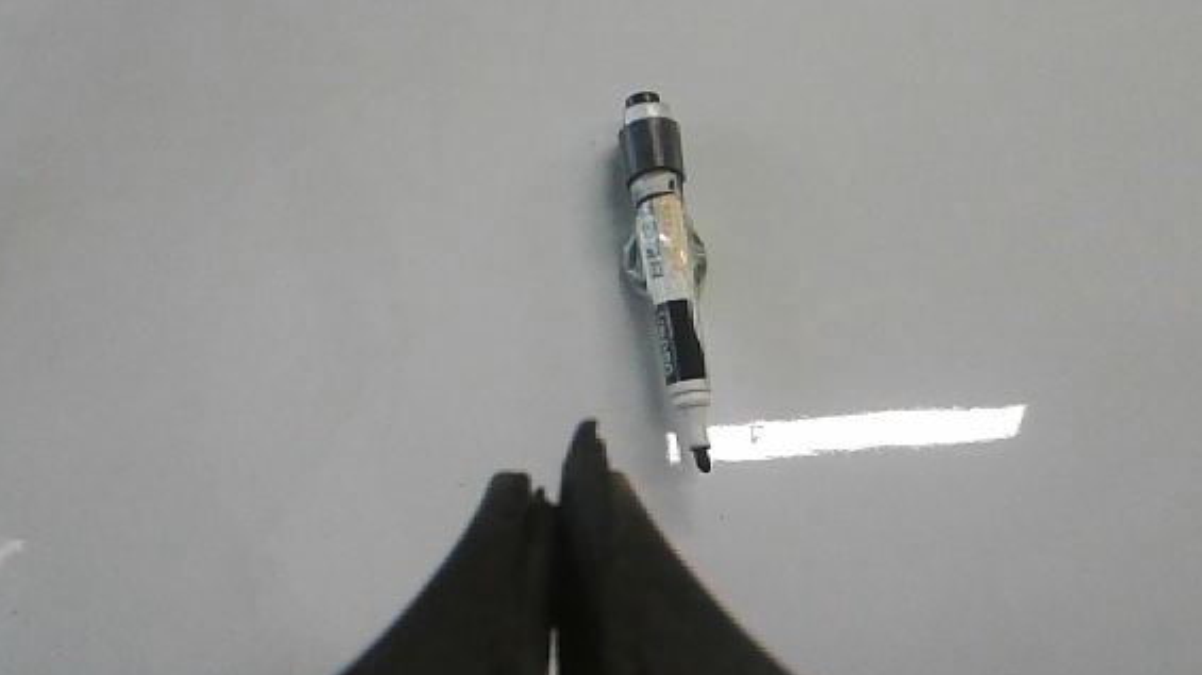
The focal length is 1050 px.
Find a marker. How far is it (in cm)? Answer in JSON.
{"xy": [654, 162], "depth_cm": 35.6}
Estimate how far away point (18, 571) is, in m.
0.36
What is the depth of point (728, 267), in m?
0.38
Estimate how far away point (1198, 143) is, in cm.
37.7
